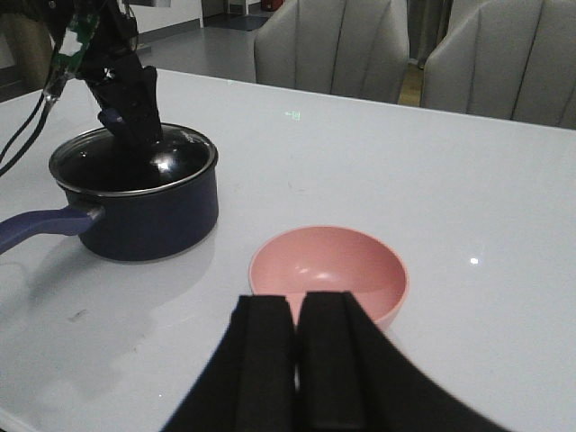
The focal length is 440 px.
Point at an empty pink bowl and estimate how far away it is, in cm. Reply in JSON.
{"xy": [328, 265], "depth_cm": 43.7}
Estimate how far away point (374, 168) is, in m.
0.657
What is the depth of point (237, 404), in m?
0.071
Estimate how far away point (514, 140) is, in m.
0.742
